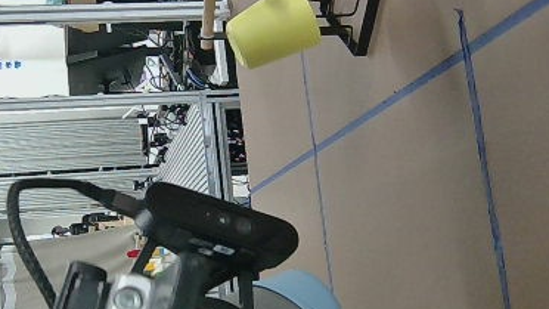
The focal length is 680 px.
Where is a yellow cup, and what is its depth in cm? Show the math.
Position in the image: (276, 27)
Endpoints: (231, 48), (311, 8)
Size in pixels = √((311 - 231)² + (48 - 8)²) = 89 px
Real size ≈ 9.2 cm
Distance = focal length × real size / size in pixels = 680 × 9.2 / 89 = 70.3 cm
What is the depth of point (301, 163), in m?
1.045
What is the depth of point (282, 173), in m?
1.145
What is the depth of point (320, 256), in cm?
98.5
